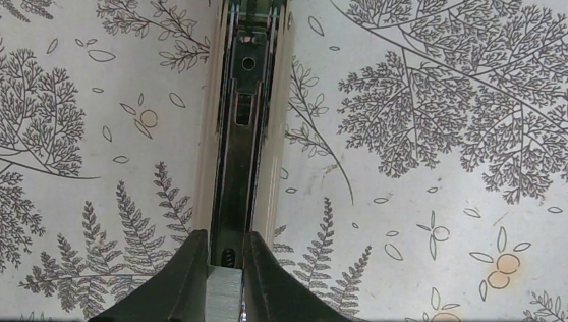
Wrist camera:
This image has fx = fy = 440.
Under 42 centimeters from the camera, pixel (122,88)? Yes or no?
yes

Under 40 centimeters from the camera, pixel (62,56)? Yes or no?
yes

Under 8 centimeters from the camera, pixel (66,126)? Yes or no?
no

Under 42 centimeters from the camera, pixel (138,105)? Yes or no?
yes

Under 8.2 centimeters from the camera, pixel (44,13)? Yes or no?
no

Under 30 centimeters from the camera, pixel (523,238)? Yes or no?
yes

